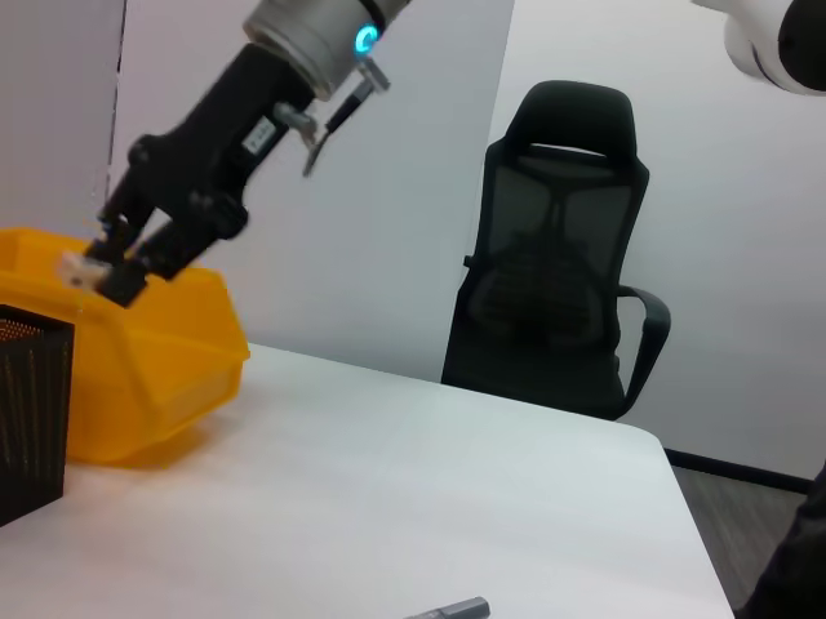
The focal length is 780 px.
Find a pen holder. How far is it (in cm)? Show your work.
Pixel: (35, 342)
Endpoints: (36, 315), (36, 508)
Apparent size = 508 - 315 = 193 px
Real size ≈ 11.3 cm
Depth = focal length · real size / apparent size = 780 · 11.3 / 193 = 45.7 cm
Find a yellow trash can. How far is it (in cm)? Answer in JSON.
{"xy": [159, 361], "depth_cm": 62.8}
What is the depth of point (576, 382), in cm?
208.0
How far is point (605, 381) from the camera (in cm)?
212.6
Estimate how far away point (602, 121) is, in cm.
227.4
